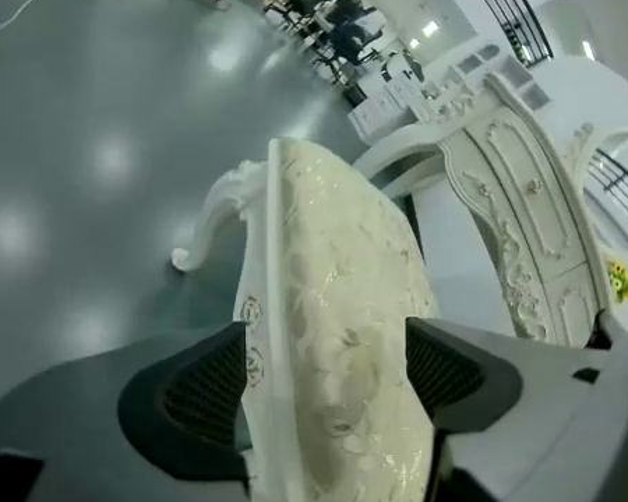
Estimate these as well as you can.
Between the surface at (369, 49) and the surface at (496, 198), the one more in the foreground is the surface at (496, 198).
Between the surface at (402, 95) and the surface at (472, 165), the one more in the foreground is the surface at (472, 165).
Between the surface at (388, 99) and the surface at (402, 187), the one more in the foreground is the surface at (402, 187).
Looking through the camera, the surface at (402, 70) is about one hundred ninety-three centimetres away.
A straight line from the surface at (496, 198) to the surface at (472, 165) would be nine centimetres long.
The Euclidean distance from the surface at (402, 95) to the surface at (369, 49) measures one hundred forty centimetres.
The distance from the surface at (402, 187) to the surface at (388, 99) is one hundred fifty-two centimetres.
